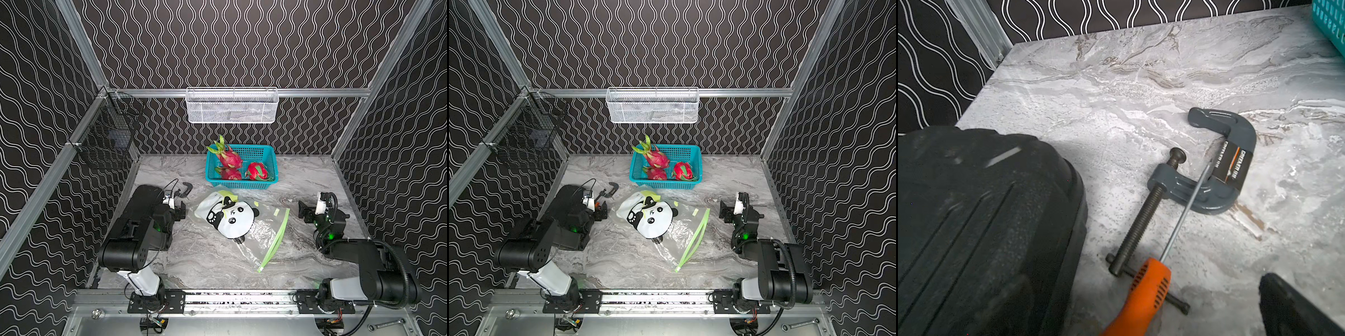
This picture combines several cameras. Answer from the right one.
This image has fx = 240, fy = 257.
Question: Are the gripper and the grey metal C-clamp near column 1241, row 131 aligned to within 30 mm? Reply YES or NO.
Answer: NO

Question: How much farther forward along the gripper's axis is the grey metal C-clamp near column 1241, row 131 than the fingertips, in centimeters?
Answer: around 12.5 cm

